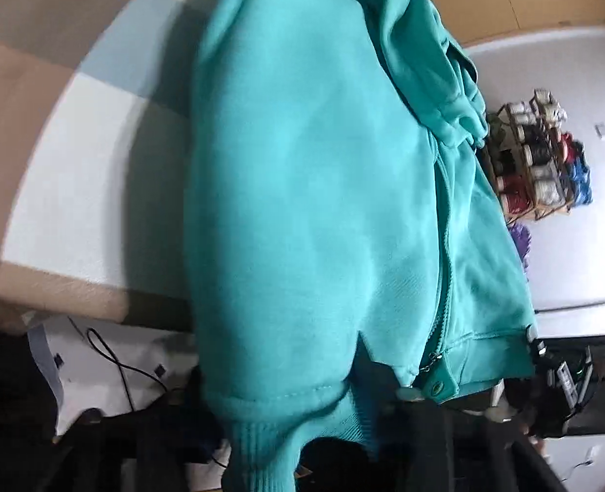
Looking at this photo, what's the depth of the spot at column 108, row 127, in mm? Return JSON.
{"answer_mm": 72}

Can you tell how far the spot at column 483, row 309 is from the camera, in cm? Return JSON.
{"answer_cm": 28.0}

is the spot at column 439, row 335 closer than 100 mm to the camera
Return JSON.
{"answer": false}

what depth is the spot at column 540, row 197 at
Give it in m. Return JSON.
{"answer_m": 1.101}

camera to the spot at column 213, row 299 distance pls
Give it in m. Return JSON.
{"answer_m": 0.073}

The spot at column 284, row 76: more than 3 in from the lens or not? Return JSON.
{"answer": true}

